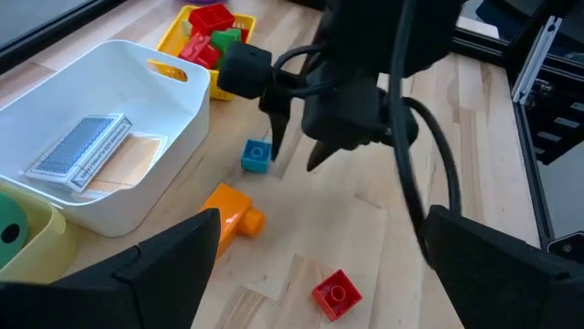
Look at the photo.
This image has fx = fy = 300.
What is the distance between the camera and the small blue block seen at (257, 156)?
34.6cm.

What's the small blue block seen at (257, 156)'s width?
3.5cm.

